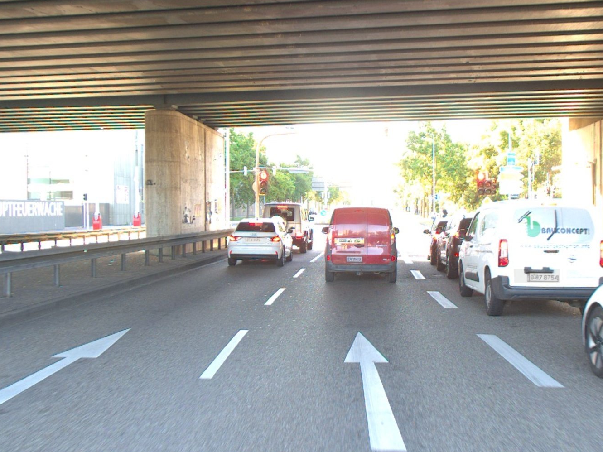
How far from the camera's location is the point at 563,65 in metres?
18.5

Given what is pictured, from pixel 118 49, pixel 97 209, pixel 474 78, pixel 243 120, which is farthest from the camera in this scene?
pixel 97 209

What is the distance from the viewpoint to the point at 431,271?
2110 cm

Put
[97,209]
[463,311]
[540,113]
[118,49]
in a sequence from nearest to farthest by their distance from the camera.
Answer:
[463,311] → [118,49] → [540,113] → [97,209]

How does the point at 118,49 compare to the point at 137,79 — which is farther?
the point at 137,79

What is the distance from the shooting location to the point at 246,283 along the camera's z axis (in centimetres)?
1713

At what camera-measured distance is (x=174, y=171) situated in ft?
82.6

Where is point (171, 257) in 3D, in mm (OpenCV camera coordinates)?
(-4309, 989, 24582)

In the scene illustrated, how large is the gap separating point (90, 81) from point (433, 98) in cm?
1106

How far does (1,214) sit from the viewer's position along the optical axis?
53.4 m

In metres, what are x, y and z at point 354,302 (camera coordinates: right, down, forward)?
(1.00, 1.36, 13.60)

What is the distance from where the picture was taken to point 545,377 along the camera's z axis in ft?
23.7

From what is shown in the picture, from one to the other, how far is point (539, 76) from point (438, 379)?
15.1 m

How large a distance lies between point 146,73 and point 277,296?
8.21 meters

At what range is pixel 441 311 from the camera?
489 inches

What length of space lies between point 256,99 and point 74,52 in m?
8.96

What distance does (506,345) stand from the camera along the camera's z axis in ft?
29.4

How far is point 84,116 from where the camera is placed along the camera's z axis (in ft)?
94.1

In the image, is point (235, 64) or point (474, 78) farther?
point (474, 78)

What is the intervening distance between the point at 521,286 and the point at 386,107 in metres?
16.5

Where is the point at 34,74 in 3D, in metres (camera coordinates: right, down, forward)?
(-7.02, -3.82, 19.56)

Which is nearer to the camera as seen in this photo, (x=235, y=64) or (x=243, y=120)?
(x=235, y=64)

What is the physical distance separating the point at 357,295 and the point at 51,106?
16.7 meters
